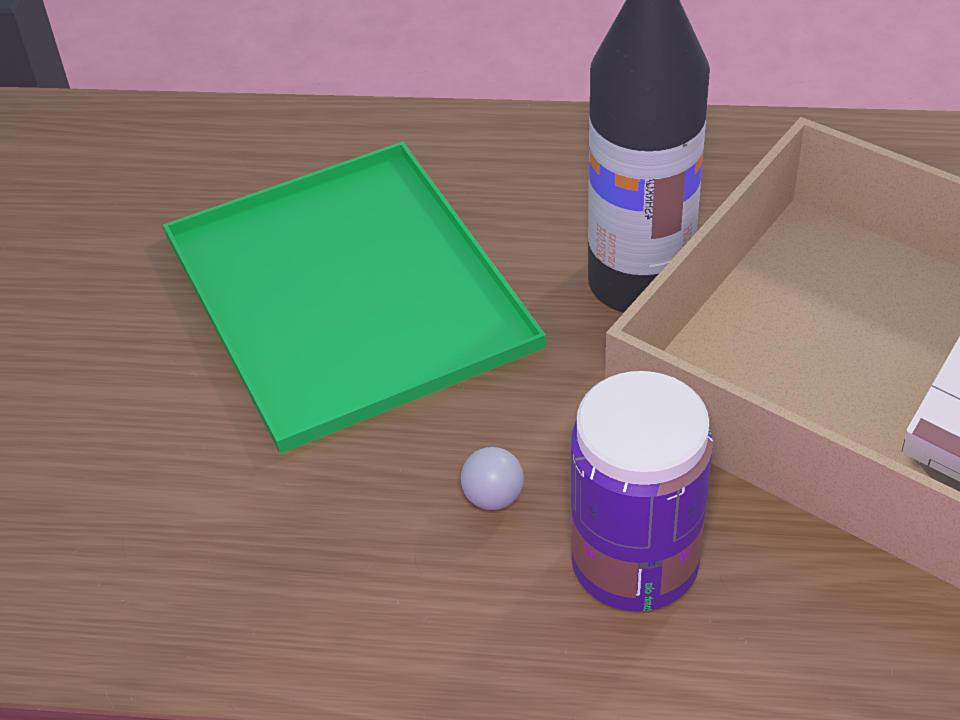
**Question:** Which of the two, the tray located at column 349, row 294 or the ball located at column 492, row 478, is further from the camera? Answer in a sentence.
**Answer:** The tray is further.

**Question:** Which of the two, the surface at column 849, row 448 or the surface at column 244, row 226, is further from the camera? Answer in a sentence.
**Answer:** The surface at column 244, row 226 is further.

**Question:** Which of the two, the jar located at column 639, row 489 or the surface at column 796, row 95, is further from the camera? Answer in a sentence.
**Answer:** The surface at column 796, row 95 is further.

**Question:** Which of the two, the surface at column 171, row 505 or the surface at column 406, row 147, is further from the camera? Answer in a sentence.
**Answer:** The surface at column 406, row 147 is further.

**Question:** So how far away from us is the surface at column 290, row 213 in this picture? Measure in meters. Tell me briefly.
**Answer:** Close to 1.142 m.

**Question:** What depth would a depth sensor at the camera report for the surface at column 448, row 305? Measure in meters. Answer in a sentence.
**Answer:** It's roughly 1.067 m from the lens.

